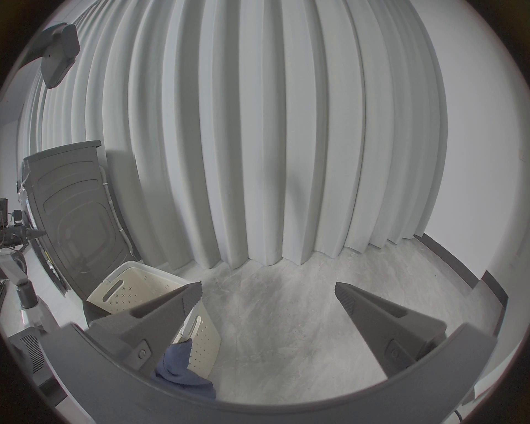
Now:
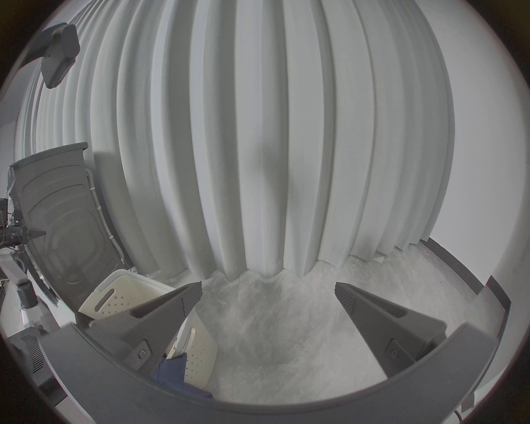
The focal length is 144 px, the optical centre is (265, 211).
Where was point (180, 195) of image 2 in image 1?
[189, 190]
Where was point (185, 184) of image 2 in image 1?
[194, 181]
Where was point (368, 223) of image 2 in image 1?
[361, 217]
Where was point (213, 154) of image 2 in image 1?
[220, 154]
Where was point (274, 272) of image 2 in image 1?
[274, 260]
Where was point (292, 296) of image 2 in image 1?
[291, 285]
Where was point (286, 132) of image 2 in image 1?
[284, 135]
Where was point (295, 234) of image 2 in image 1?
[293, 226]
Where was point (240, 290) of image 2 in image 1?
[242, 280]
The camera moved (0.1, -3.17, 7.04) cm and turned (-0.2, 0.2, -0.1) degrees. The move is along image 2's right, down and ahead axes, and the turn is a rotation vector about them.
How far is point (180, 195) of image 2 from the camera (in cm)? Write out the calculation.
Match in image 1: (189, 190)
Lens distortion: too large to triangulate
Estimated depth ≈ 54.0 cm
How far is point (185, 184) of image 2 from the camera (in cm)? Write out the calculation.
Match in image 1: (194, 181)
Lens distortion: too large to triangulate
Estimated depth ≈ 54.8 cm
